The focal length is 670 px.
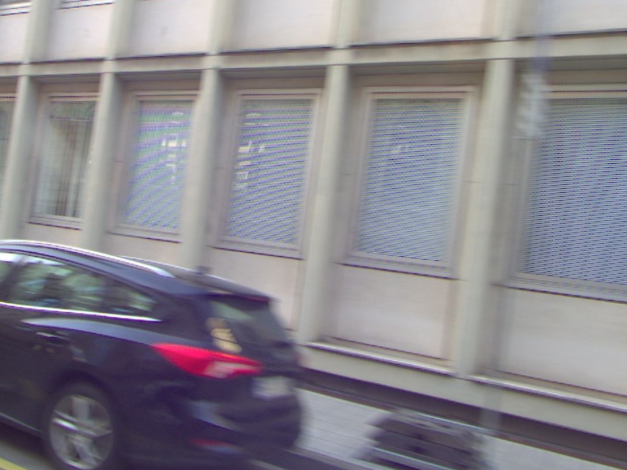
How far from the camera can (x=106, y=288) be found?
4481 millimetres

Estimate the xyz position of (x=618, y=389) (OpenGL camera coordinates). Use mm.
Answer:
(3093, -1538, -7482)

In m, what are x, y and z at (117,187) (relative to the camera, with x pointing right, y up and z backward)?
(-3.15, 0.74, -10.38)

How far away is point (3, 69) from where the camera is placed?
36.9ft

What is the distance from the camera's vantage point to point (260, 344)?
4485 millimetres

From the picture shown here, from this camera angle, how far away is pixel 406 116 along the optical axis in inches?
342

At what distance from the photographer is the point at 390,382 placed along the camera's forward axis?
26.3 feet

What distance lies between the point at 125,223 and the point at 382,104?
433 centimetres

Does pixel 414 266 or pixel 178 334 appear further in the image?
pixel 414 266

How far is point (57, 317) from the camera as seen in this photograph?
4533 millimetres

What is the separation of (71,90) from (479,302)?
7.44 metres

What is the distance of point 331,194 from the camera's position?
8.69 m

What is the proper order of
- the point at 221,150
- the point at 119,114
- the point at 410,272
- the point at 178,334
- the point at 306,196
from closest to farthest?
the point at 178,334 < the point at 410,272 < the point at 306,196 < the point at 221,150 < the point at 119,114

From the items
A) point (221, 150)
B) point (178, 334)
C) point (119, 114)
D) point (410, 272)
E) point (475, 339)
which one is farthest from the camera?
point (119, 114)

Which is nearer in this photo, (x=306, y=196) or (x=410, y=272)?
(x=410, y=272)

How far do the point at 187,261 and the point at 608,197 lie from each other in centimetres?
521

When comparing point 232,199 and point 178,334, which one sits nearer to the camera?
point 178,334

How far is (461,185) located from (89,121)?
20.2ft

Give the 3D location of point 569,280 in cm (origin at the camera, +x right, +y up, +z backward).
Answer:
(272, -47, -774)

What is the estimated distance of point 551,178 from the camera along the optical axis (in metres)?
8.07

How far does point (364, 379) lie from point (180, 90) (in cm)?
502

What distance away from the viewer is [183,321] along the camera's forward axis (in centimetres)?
424

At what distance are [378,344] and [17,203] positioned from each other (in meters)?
6.72
